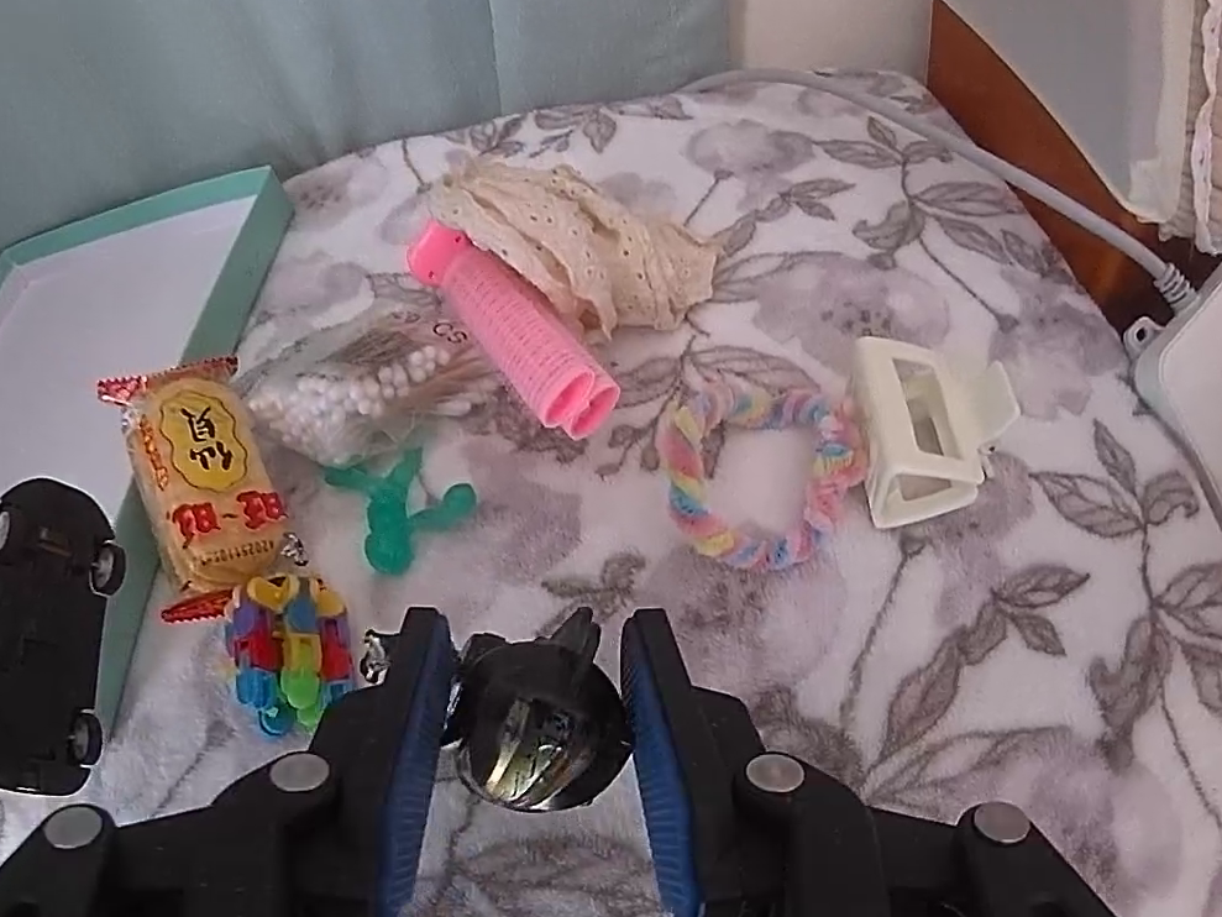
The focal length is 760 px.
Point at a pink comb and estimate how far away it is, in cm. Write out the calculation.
Pixel: (496, 303)
Edge pixels: (484, 351), (544, 300)
Apparent size = √((544 − 484)² + (351 − 300)²) = 79 px
Physical size ≈ 2.4 cm
Depth = focal length × physical size / apparent size = 760 × 2.4 / 79 = 23.1 cm
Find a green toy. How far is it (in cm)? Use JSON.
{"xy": [392, 527], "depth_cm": 24.1}
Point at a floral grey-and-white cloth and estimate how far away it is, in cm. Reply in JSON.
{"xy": [1058, 649], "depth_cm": 17.1}
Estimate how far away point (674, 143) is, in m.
0.35
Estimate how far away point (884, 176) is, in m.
0.30
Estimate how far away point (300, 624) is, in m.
0.20
